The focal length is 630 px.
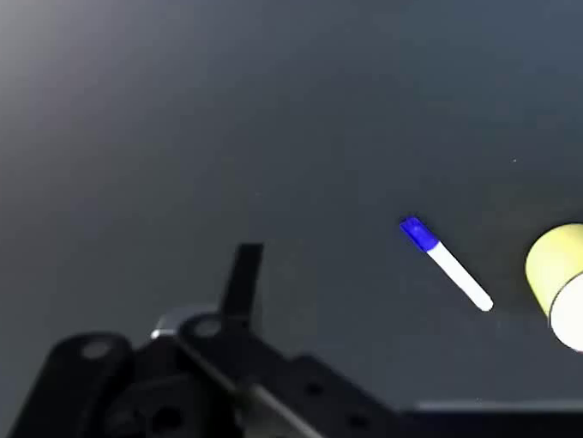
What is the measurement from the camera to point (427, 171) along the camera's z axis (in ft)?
1.881

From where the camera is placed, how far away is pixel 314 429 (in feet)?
0.276

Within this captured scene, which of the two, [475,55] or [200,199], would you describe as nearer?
[475,55]

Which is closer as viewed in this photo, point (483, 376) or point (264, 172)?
point (264, 172)

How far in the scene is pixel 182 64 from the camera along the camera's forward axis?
0.532m

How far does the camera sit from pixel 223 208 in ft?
1.949

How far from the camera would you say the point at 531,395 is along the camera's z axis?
2.292ft

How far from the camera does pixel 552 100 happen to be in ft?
1.773

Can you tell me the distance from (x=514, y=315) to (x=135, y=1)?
47.3 cm

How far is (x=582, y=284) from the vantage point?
1.708 feet

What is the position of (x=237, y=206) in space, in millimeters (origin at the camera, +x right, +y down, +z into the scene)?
(-50, -12, 593)

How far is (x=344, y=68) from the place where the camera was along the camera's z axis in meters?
0.531

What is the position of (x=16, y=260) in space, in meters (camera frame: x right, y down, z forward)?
(-0.265, 0.040, 0.623)

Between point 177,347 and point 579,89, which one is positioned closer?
point 177,347

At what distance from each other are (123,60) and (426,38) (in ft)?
0.839

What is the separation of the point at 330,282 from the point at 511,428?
0.539 m

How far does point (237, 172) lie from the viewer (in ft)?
1.891

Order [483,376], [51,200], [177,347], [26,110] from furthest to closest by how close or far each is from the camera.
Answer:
1. [483,376]
2. [51,200]
3. [26,110]
4. [177,347]

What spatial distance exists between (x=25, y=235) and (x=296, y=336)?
0.928 feet

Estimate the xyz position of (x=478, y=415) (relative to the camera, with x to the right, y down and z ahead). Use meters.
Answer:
(0.028, 0.029, 0.094)

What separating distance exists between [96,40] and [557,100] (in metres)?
0.399

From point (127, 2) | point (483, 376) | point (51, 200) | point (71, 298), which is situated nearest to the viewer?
point (127, 2)

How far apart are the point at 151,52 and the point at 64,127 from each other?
106 millimetres
